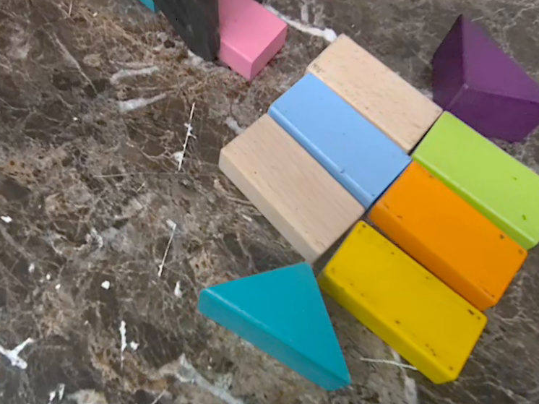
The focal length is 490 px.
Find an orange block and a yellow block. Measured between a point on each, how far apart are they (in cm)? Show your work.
Orange block: at (436, 226), depth ≈ 20.2 cm
Yellow block: at (407, 307), depth ≈ 18.8 cm
Gap across the image ≈ 3.4 cm
Depth gap = 20.2 − 18.8 = 1.4 cm
Straight-line distance = √(gap across the image² + depth gap²) = √(3.4² + 1.4²) = 3.7 cm
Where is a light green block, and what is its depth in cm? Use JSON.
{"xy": [509, 193], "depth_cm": 20.9}
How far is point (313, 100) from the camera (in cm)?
22.2
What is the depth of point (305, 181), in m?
0.206
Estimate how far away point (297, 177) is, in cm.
20.7
